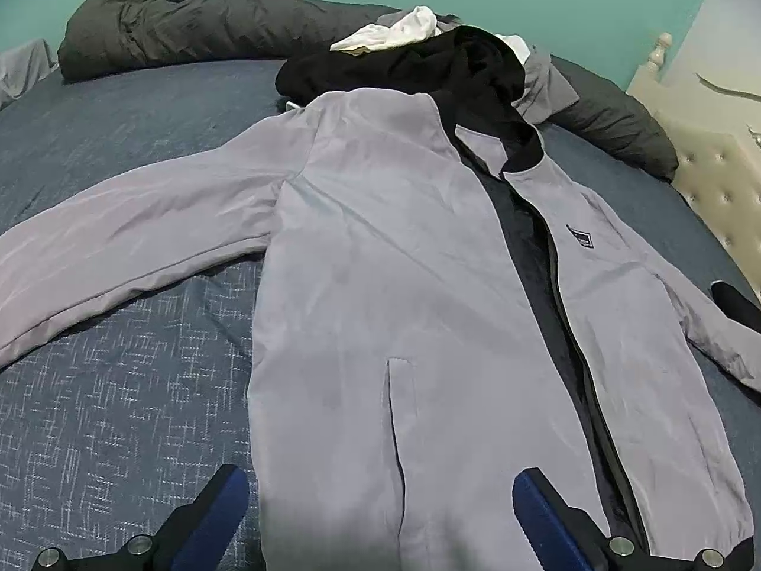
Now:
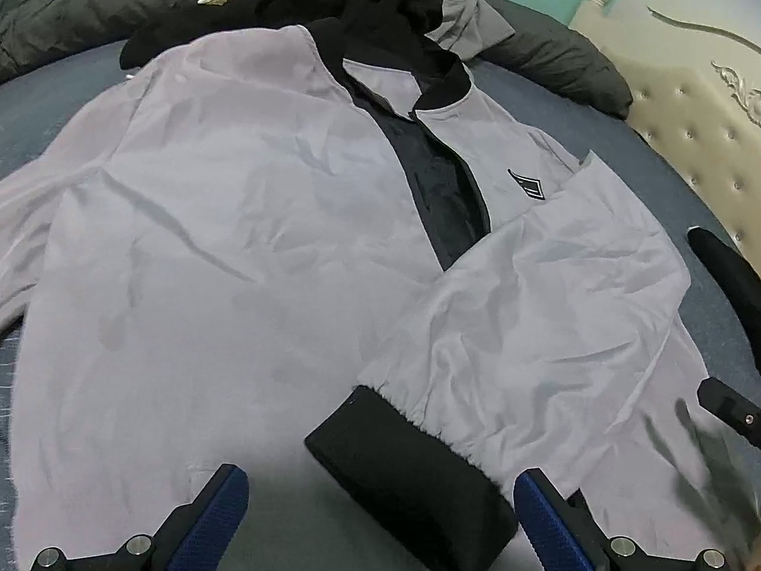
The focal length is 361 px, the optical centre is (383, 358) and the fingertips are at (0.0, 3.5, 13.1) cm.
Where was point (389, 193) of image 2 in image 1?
[489, 232]
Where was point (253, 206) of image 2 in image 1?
[412, 225]
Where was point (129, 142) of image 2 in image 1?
[315, 160]
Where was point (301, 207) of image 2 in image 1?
[440, 232]
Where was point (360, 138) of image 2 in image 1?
[470, 191]
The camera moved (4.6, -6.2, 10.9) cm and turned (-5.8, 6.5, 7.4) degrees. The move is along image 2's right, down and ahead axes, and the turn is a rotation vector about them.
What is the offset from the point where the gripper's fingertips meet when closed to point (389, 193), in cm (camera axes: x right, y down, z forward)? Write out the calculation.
Same point in image 1: (489, 232)
Lens distortion: too large to triangulate
Estimated depth ≈ 21.6 cm
Right of the camera ≈ 0.4 cm
Down from the camera ≈ -10.7 cm
From the fingertips = (right, down, depth) - fingertips = (0.4, -10.7, 21.6) - (0.0, 3.5, 13.1) = (0.4, -14.2, 8.5) cm
Between the fingers? no
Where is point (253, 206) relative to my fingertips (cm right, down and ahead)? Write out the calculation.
Same point in image 1: (412, 225)
Lens distortion: too large to triangulate
Estimated depth ≈ 17.0 cm
Right of the camera ≈ -6.9 cm
Down from the camera ≈ -8.1 cm
From the fingertips = (right, down, depth) - fingertips = (-6.9, -8.1, 17.0) - (0.0, 3.5, 13.1) = (-6.9, -11.6, 3.9) cm
Between the fingers? no
